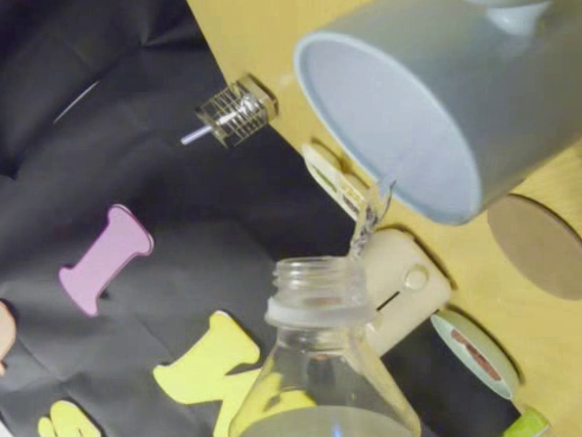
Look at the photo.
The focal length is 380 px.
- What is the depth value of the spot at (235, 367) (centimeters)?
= 79.1
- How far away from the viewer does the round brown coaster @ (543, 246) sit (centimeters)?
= 23.4
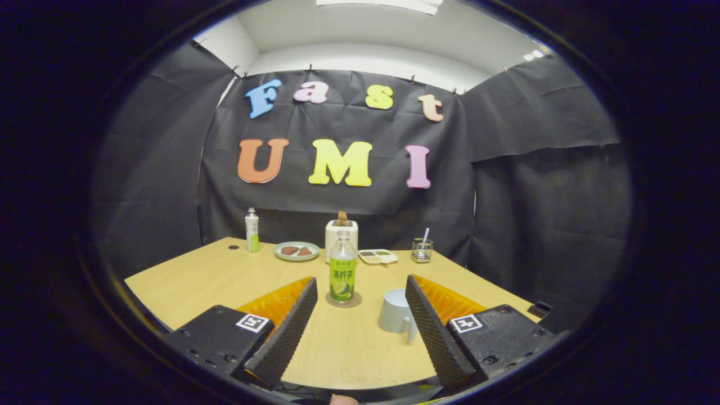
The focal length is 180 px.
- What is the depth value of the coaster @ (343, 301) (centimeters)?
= 36.8
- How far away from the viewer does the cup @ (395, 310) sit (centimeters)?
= 26.3
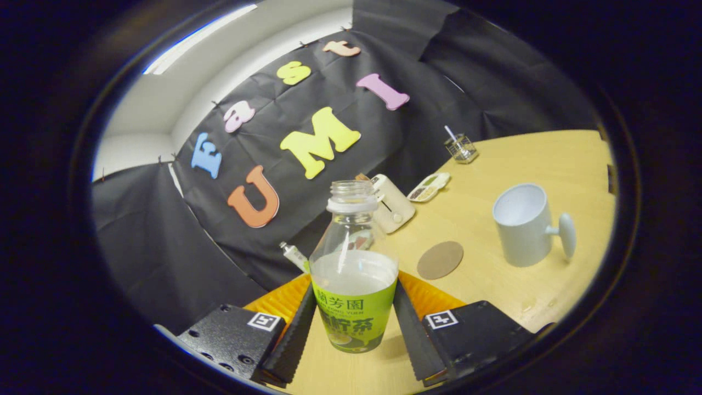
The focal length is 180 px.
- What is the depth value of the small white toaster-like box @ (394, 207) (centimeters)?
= 51.2
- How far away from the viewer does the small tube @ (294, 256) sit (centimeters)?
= 57.5
